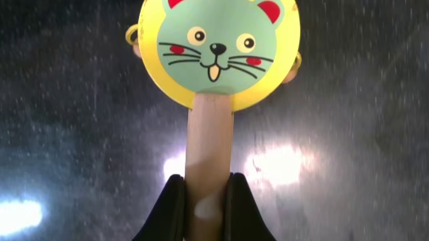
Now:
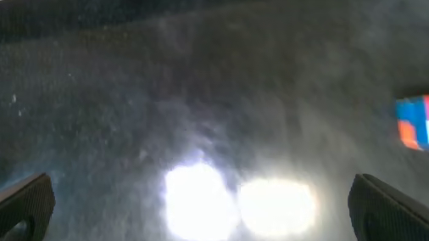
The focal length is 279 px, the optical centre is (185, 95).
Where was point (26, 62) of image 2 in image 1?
out of view
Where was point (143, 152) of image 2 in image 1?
out of view
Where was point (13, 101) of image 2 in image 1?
out of view
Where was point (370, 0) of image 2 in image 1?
out of view
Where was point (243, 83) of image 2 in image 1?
hidden
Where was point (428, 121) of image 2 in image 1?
out of view
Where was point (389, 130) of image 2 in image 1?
out of view
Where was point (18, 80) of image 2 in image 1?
out of view
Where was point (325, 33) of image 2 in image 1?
[345, 57]
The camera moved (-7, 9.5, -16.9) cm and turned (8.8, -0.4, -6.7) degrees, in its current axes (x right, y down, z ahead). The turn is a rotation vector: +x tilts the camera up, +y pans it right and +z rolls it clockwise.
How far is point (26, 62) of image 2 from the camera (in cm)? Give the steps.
Same point in image 1: out of view, so can't triangulate
Depth: about 41.2 cm
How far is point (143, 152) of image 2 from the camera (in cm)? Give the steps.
Same point in image 1: out of view, so can't triangulate
Depth: about 37.5 cm
